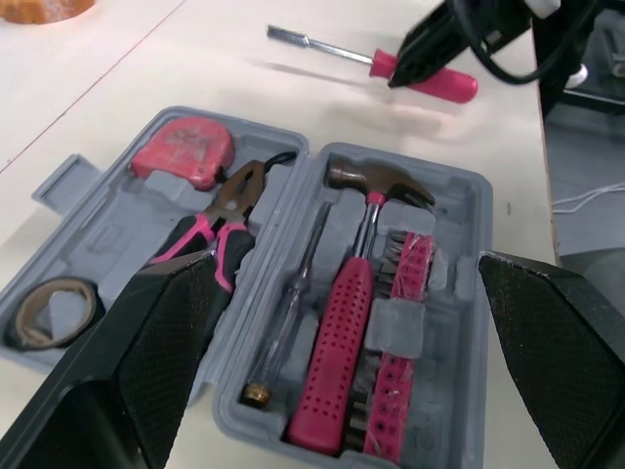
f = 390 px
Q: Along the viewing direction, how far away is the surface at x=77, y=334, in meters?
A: The surface at x=77, y=334 sits about 0.188 meters away.
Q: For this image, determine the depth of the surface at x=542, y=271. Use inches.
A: The surface at x=542, y=271 sits about 3.1 inches away.
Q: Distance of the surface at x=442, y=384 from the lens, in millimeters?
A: 190 millimeters or so.
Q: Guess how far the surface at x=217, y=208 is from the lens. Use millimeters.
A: It's 234 millimeters away.
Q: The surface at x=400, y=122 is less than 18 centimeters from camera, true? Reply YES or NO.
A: NO
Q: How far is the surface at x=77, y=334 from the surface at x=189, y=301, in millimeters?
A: Approximately 143 millimeters.
